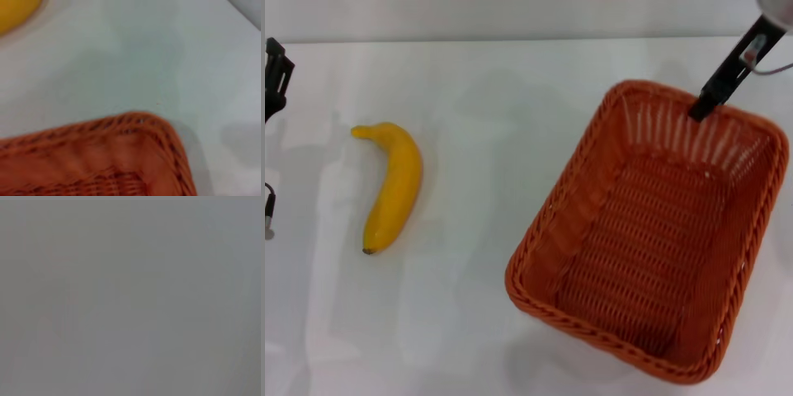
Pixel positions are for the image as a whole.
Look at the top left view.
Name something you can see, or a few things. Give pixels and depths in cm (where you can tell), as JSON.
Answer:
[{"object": "banana", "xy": [14, 10], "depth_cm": 33.1}, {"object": "basket", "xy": [122, 163]}]

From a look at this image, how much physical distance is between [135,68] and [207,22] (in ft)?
0.402

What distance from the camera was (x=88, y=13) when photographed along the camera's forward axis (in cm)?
35.6

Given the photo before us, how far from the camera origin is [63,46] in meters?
0.340

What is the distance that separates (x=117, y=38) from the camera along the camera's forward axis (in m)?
0.342

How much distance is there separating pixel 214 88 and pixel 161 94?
68 mm

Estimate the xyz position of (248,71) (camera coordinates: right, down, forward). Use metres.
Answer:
(0.150, -0.035, 0.326)

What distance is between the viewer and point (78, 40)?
342mm

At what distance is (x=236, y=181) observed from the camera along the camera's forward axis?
0.281m

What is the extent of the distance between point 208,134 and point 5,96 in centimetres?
25.6

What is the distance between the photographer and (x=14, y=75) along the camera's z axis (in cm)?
32.6

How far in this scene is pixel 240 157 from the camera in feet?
0.951

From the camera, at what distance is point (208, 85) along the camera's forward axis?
316 mm

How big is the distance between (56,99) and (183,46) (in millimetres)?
181

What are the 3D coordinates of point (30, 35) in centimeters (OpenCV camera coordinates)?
(-14.3, -8.8, 34.6)
